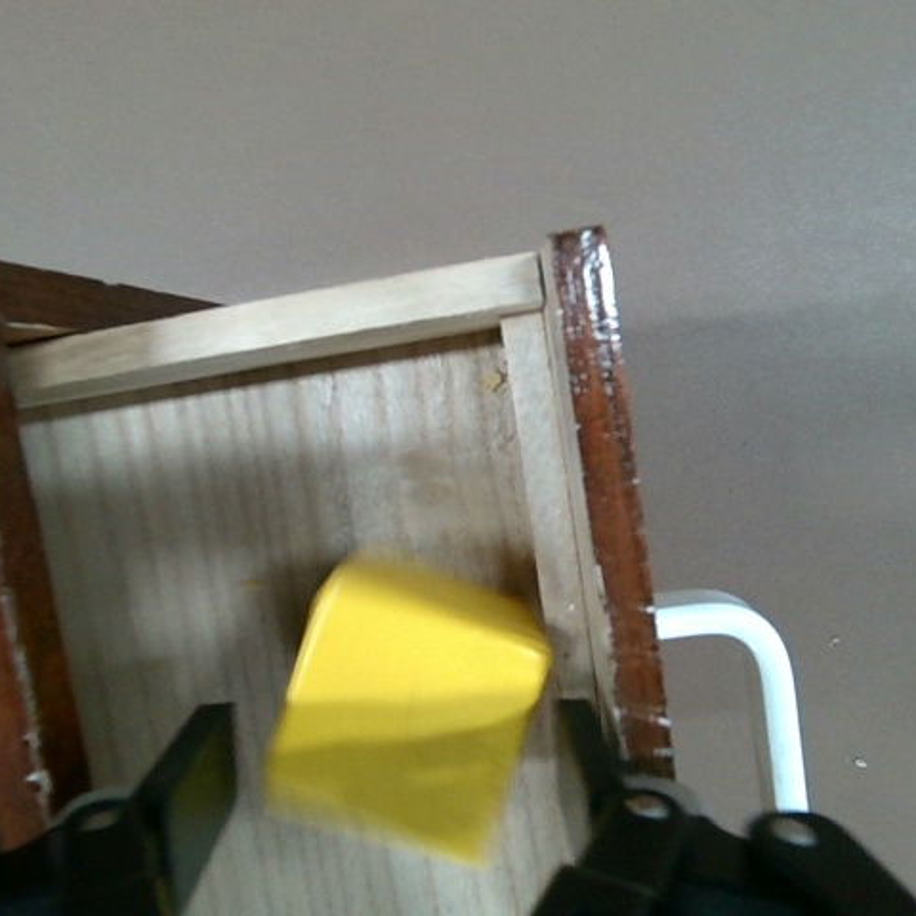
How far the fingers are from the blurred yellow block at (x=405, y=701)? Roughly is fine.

Distance from the claw tips to the blurred yellow block at (x=405, y=701) is estimated at 3 centimetres.

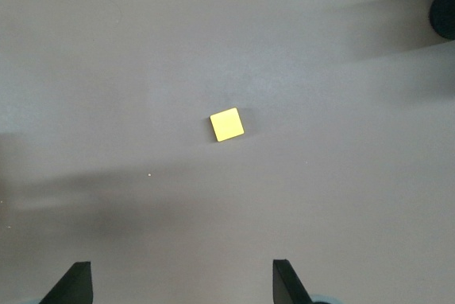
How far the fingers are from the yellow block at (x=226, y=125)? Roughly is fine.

Distance from the claw tips to the yellow block at (x=226, y=125) is estimated at 41 centimetres.

